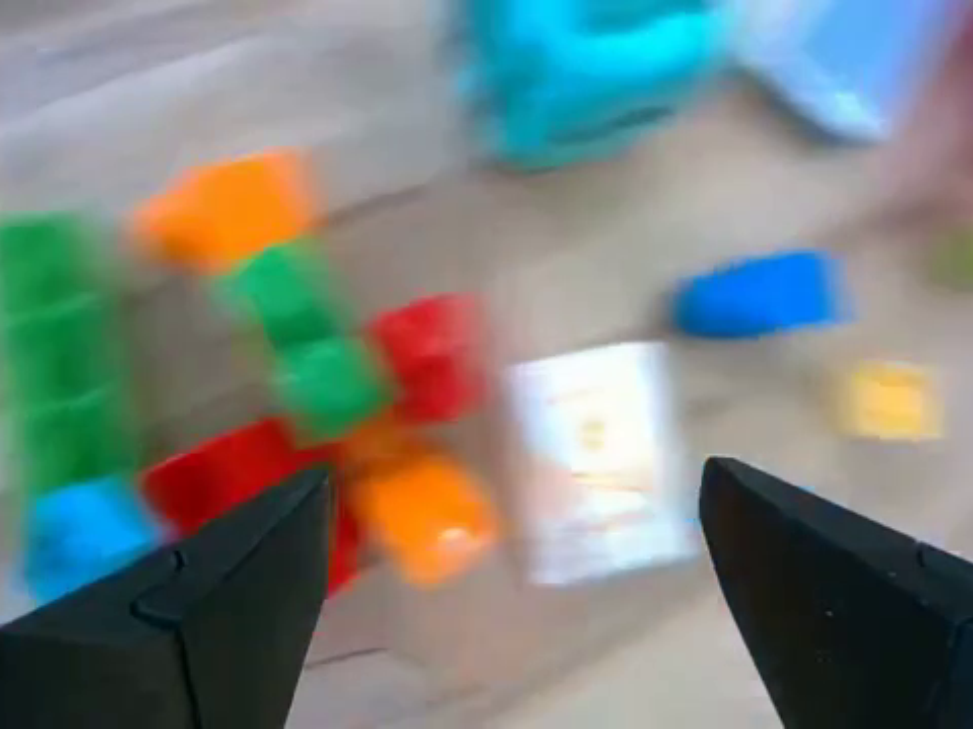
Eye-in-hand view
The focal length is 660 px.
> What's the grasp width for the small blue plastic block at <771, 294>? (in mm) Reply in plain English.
31 mm or so.
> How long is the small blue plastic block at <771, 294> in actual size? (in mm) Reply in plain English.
Maybe 68 mm.
